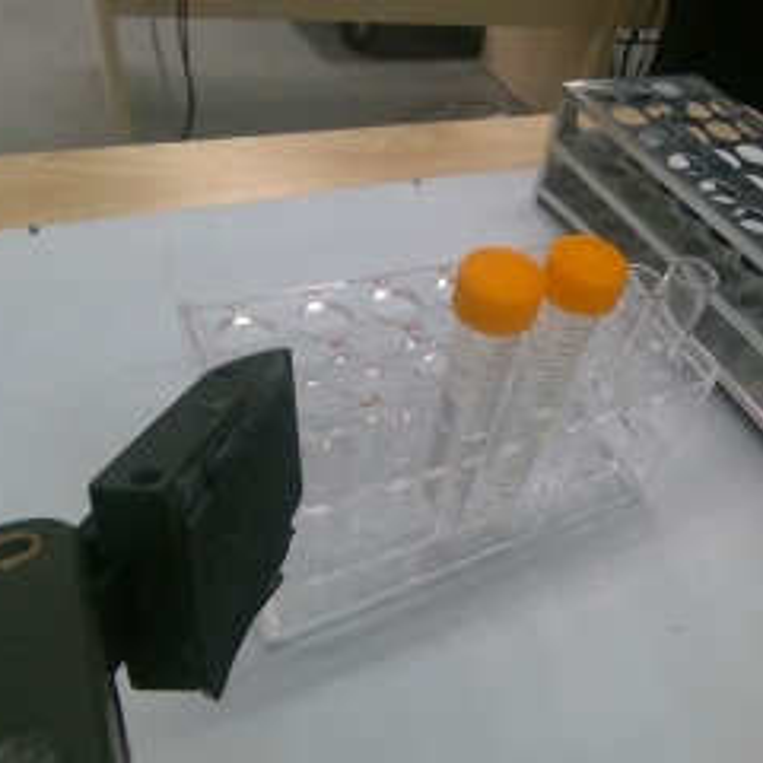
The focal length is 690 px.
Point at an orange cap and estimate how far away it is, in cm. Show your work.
Position in the image: (500, 278)
Edge pixels: (453, 292), (542, 292)
Size in pixels = 542 - 453 = 89 px
Actual size: about 2.0 cm
Depth = focal length * actual size / size in pixels = 690 * 2.0 / 89 = 15.5 cm
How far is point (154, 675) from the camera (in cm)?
6.9
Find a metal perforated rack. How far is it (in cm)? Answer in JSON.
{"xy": [672, 176], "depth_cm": 31.8}
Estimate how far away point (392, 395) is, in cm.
19.7
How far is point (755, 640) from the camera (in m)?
0.24
